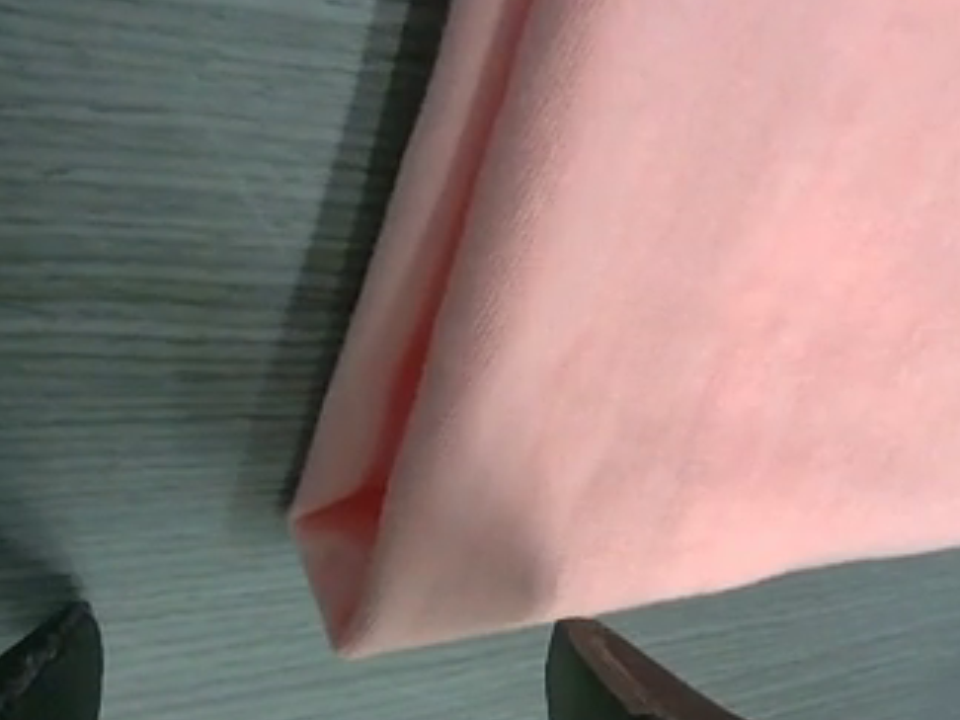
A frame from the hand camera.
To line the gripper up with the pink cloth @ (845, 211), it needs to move 7.0 cm to the right.
